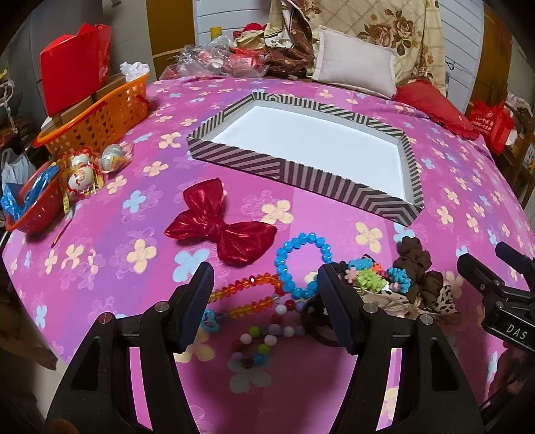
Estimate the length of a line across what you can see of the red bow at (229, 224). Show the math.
Actual span ≈ 9.8 cm
Endpoints: (186, 204), (271, 244)
Span in pixels = √((271 - 186)² + (244 - 204)²) = 94 px
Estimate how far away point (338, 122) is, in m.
0.366
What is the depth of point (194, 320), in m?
0.079
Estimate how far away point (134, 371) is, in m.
0.116
